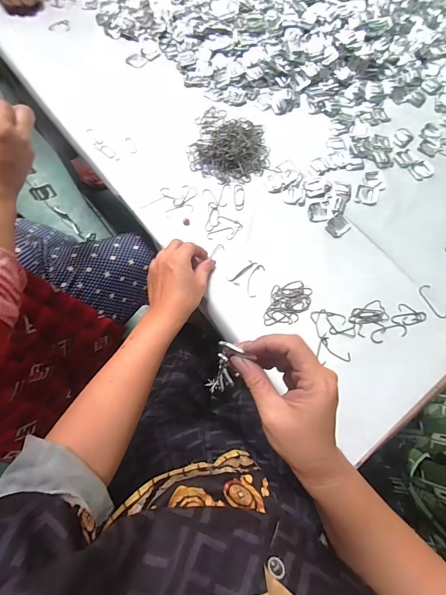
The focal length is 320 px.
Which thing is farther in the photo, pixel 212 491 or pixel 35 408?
pixel 35 408

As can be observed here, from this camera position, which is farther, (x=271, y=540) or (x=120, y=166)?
(x=120, y=166)

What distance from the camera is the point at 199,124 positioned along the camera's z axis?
56.1 cm

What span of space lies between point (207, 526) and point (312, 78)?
2.289 feet

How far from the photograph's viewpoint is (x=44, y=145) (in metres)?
1.483

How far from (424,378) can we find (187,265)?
1.126 ft

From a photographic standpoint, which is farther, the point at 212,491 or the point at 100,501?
the point at 212,491

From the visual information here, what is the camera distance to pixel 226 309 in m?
0.451

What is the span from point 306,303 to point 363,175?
0.252 meters

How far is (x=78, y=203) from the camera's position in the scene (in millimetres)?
1469

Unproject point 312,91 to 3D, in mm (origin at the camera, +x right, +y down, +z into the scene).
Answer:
(165, -379, 590)

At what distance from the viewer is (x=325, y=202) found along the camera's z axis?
506 millimetres

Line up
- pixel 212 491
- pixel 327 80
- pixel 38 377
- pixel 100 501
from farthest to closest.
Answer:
1. pixel 327 80
2. pixel 38 377
3. pixel 212 491
4. pixel 100 501

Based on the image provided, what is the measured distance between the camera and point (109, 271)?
54.2cm

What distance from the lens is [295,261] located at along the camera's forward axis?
1.561 ft

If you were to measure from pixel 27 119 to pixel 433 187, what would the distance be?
597mm

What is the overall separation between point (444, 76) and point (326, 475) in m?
0.745

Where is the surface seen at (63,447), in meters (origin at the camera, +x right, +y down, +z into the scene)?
(-0.143, 0.133, 0.285)

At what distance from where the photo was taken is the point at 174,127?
22.09 inches

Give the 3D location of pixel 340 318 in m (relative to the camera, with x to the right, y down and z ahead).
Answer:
(0.163, 0.029, 0.449)

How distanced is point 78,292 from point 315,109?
52.3 centimetres

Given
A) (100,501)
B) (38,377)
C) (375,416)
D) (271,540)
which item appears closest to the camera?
(271,540)

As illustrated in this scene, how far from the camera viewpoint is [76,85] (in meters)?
0.597
